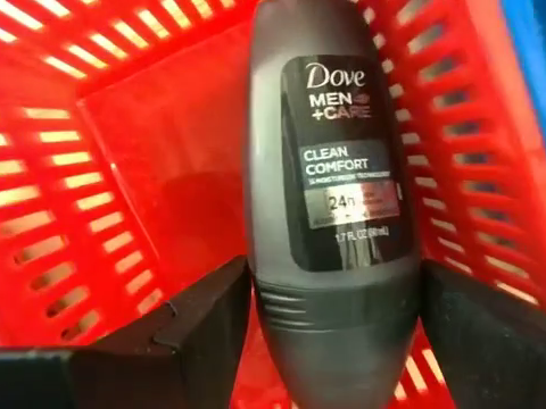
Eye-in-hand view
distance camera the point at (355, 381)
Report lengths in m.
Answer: 0.089
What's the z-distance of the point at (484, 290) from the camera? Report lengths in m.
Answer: 0.079
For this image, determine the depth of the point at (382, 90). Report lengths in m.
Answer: 0.095
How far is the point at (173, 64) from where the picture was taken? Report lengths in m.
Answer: 0.144
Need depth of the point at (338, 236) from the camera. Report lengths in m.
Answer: 0.085
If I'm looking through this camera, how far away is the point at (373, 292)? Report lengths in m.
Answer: 0.085
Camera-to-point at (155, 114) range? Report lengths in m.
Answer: 0.147
